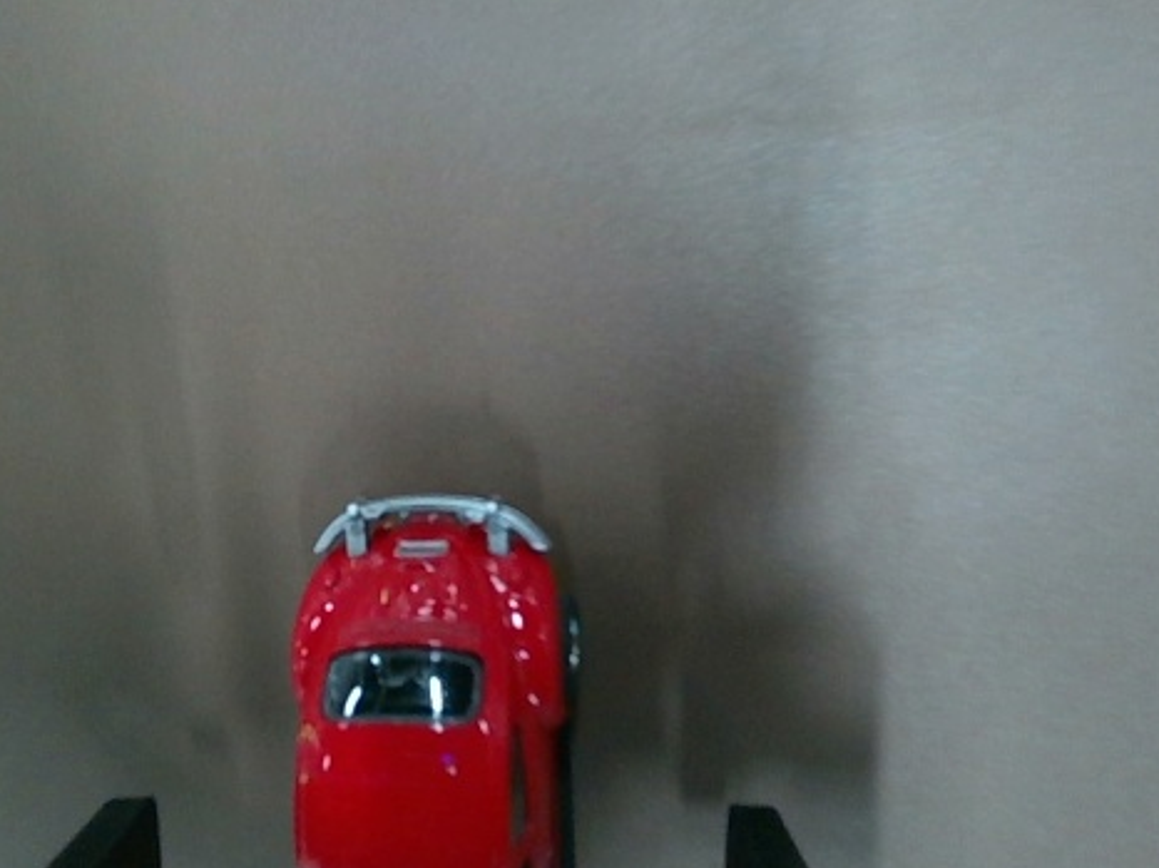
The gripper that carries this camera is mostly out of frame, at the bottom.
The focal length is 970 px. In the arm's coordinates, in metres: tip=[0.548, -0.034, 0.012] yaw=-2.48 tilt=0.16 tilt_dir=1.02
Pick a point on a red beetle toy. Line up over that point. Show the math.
Red beetle toy: at (431, 812)
Going straight down, the gripper lands at: (452, 829)
Offset right in the picture: about 0.005 m, ignoring height (the point only appears left of the landing spot because of the viewpoint)
Offset up in the picture: about 0.021 m
Picture right, in the arm's axes = (cos(yaw), sin(yaw)) = (cos(-2.48), sin(-2.48)) = (-0.789, -0.614)
Picture up, in the arm's axes = (-sin(yaw), cos(yaw)) = (0.614, -0.789)
Move = offset right * picture right + offset up * picture up = 0.005 * (-0.789, -0.614) + 0.021 * (0.614, -0.789) = (0.009, -0.020) m
Target = tip + move = (0.548, -0.034) + (0.009, -0.020) = (0.557, -0.054) m
Distance to move = sqrt(0.009^2 + (-0.020)^2) = 0.022 m
Lined up to begin with (within 0.02 m)? 0.022 >= 0.02, so no
